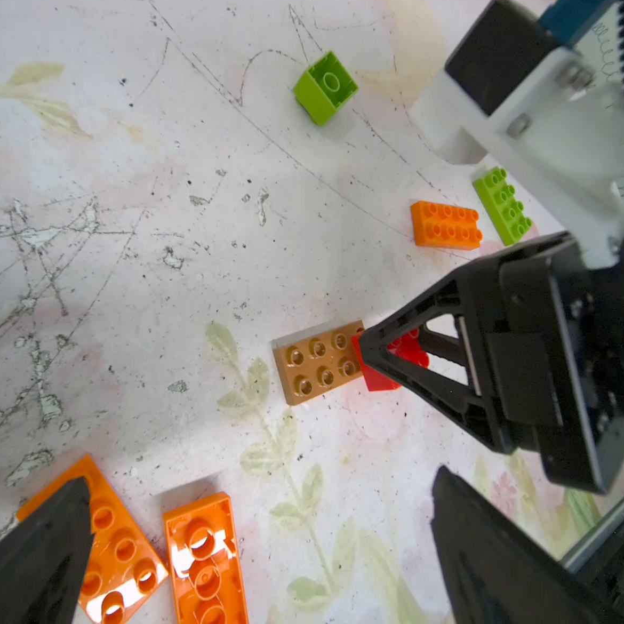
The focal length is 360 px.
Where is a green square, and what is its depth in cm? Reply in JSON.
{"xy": [326, 87], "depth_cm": 24.2}
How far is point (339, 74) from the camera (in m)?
0.25
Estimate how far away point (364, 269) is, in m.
0.26
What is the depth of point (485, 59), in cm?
12.8
